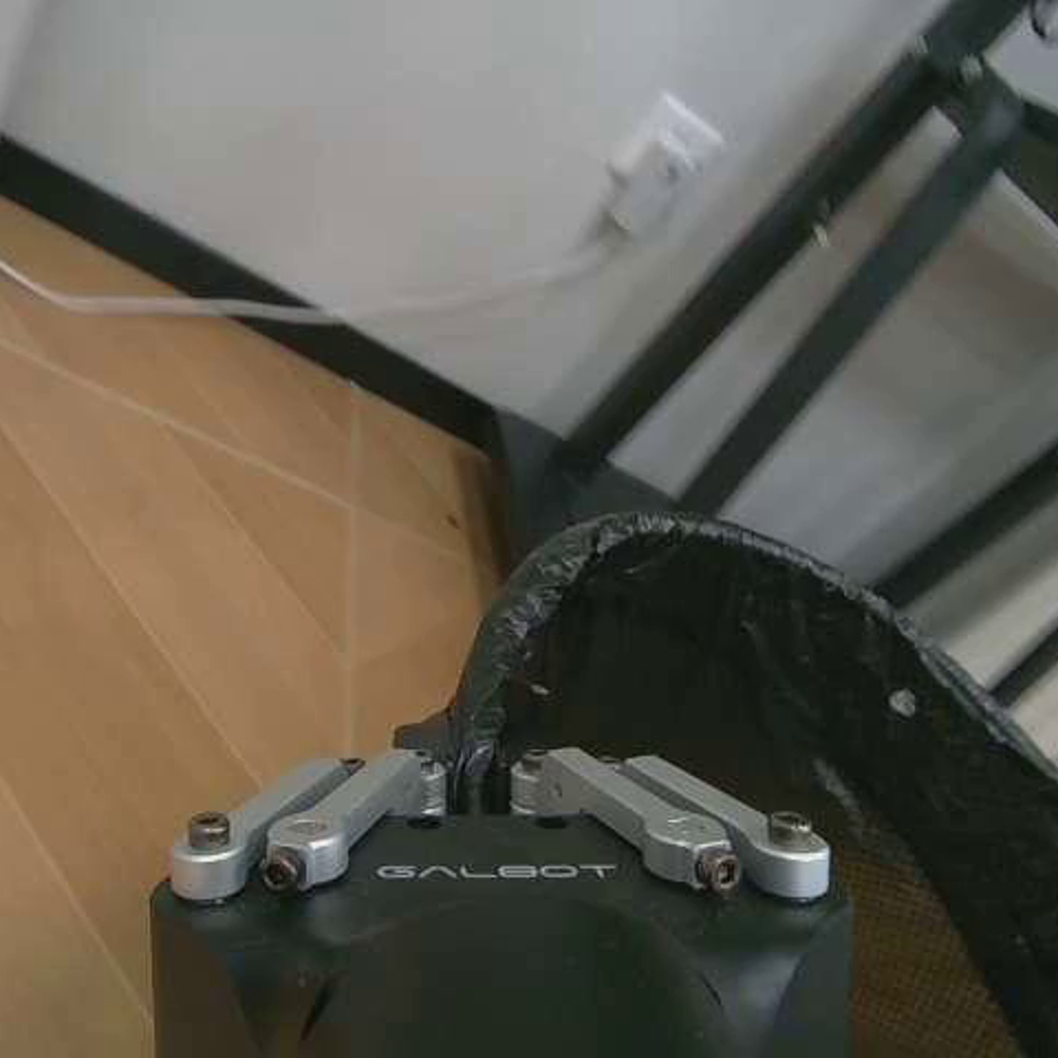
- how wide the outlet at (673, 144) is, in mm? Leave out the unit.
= 80
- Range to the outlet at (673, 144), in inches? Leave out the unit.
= 33.9
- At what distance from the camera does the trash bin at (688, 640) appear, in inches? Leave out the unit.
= 11.3
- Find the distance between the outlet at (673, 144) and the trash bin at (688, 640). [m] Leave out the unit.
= 0.735
